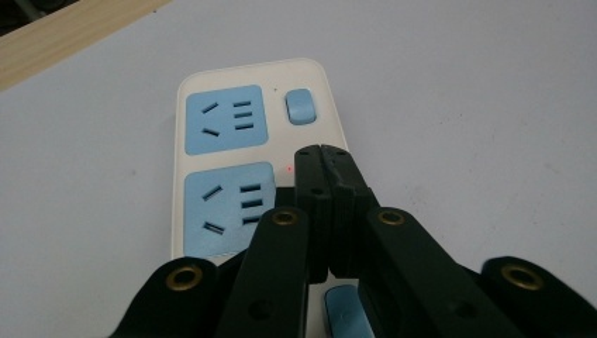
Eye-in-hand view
The blue switch near (299, 107) is roughly 1.2 cm across.
The camera depth at the power strip near (254, 134) is 12.8 cm.
